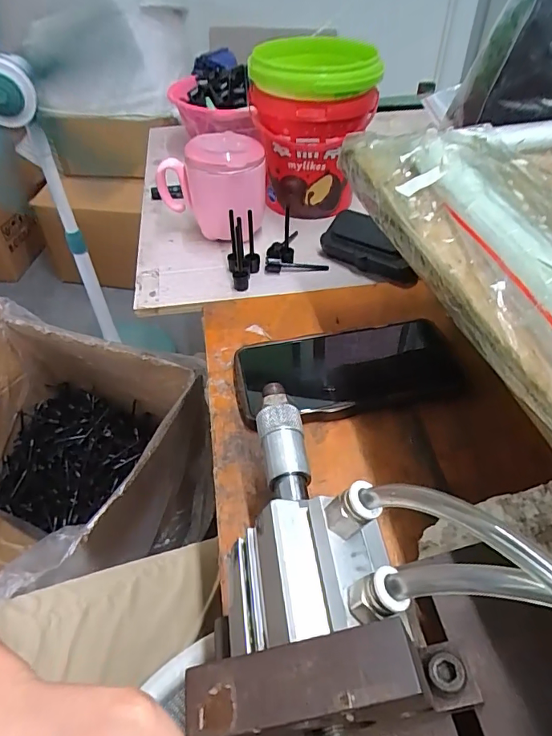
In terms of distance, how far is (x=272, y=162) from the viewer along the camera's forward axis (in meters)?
0.498

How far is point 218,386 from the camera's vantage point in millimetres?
353

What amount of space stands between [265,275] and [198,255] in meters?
0.079

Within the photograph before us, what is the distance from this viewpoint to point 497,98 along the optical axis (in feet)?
1.236

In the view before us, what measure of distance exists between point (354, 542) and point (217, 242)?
0.396 metres

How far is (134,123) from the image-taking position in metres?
1.230

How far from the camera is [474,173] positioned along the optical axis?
24.0 cm

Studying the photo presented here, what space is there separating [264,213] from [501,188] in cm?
35.0

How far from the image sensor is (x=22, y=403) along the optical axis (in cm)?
98.6

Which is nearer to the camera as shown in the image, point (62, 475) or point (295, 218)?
point (295, 218)

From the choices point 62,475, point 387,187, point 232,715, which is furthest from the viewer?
point 62,475

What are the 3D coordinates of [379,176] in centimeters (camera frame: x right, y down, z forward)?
(6.2, -11.5, 27.6)

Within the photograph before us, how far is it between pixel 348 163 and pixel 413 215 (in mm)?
95

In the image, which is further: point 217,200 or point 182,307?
point 217,200

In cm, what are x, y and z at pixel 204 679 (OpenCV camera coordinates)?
(-2.2, 9.7, 14.3)

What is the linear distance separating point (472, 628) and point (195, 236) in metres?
0.446

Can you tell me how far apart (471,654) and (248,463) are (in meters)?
0.165

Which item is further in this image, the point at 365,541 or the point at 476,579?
the point at 365,541

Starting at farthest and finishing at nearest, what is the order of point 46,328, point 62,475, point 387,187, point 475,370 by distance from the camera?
point 62,475 → point 46,328 → point 475,370 → point 387,187

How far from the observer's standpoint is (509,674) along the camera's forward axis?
0.177 meters

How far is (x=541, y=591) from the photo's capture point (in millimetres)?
132

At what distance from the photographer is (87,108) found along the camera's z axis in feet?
5.070

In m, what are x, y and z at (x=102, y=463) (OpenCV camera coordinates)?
(-0.335, 0.184, 0.887)
